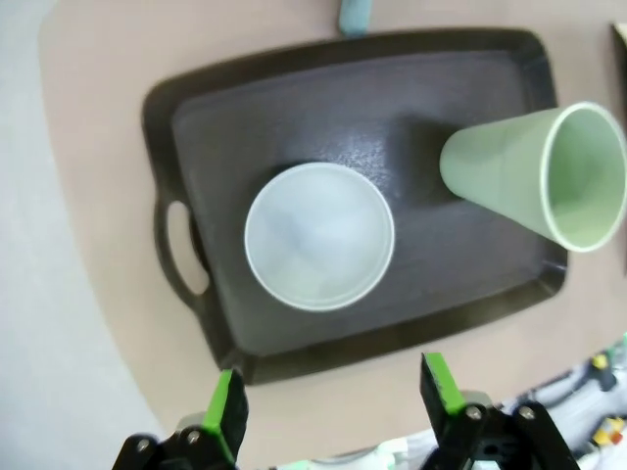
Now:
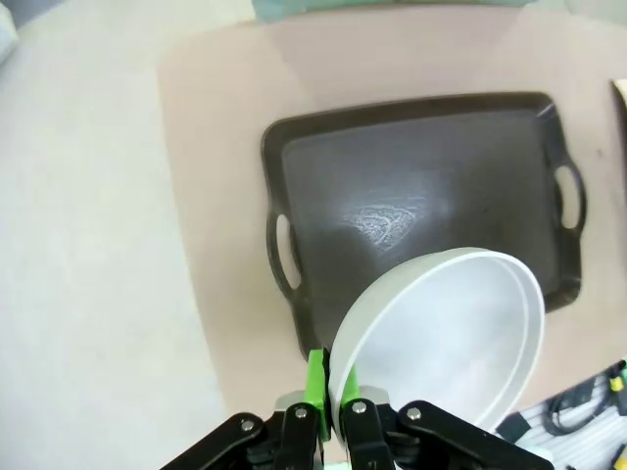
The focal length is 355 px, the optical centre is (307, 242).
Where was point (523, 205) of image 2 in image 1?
hidden
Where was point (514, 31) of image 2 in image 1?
out of view
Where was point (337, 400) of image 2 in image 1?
on the gripper
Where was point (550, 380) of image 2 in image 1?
[528, 374]
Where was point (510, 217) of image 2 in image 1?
hidden
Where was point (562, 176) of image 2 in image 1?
hidden
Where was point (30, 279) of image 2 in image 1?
out of view
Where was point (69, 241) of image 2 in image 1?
out of view
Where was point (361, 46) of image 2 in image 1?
out of view
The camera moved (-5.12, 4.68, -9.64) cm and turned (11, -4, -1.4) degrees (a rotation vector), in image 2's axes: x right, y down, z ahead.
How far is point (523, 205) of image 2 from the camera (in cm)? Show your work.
In image 1: hidden, so can't triangulate
Depth: about 42.0 cm
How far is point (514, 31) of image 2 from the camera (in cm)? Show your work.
In image 1: out of view, so can't triangulate
Depth: about 40.0 cm
